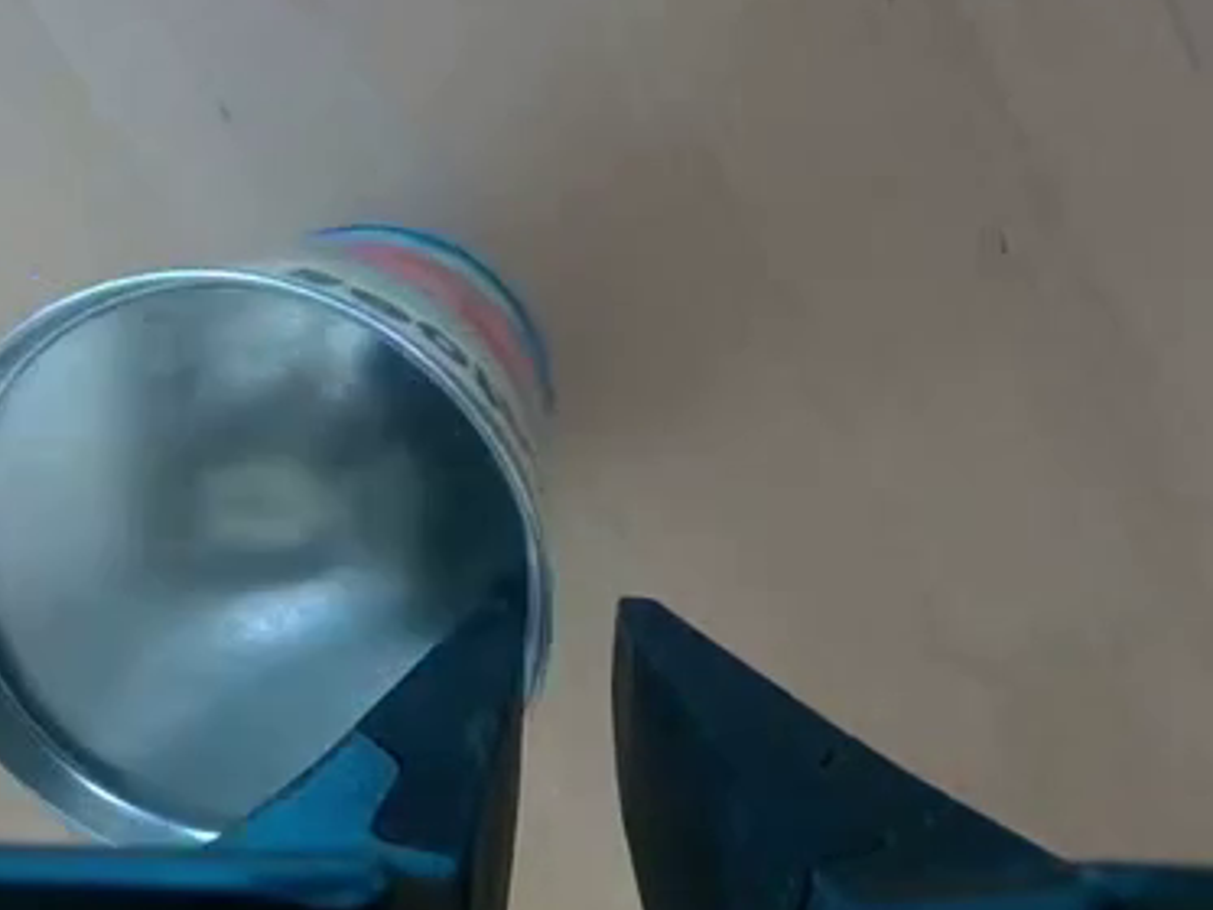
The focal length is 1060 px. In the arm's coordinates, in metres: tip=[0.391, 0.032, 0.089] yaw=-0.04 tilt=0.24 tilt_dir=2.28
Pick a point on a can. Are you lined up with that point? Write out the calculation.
Can: at (229, 547)
Spot straight below the gripper: (600, 474)
Offset right in the picture ≈ -0.042 m
Offset up in the picture ≈ 0.004 m
Picture right, in the arm's axes = (cos(yaw), sin(yaw)) = (cos(-0.04), sin(-0.04)) = (0.999, -0.040)
Picture up, in the arm's axes = (-sin(yaw), cos(yaw)) = (0.040, 0.999)
Move = offset right × picture right + offset up × picture up = -0.042 × (0.999, -0.040) + 0.004 × (0.040, 0.999) = (-0.042, 0.006) m
New position = tip + move = (0.391, 0.032) + (-0.042, 0.006) = (0.349, 0.038) m
Length of the move = √((-0.042)² + 0.006²) = 0.042 m
Lined up (within 0.02 m)? 0.042 ≥ 0.02, so no
